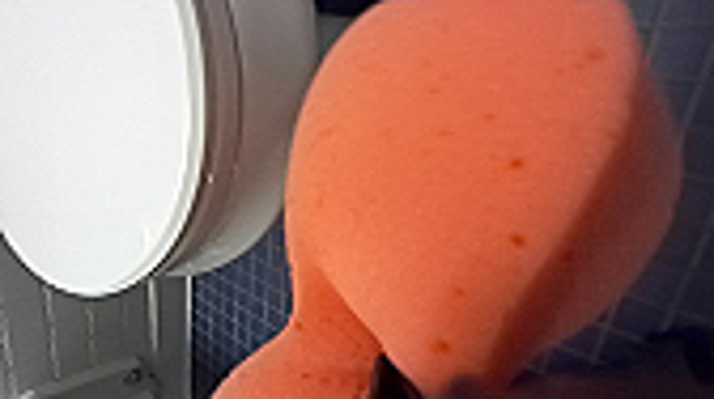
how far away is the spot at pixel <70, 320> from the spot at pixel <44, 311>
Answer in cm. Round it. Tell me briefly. Approximately 6 centimetres.
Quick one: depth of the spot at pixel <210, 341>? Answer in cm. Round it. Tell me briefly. Approximately 109 centimetres.
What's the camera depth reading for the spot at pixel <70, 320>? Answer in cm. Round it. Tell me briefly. 83 centimetres or so.
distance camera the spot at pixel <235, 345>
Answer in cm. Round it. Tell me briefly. The spot at pixel <235, 345> sits about 102 centimetres away.
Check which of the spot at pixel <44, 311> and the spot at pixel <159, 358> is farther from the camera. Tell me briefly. Probably the spot at pixel <159, 358>.
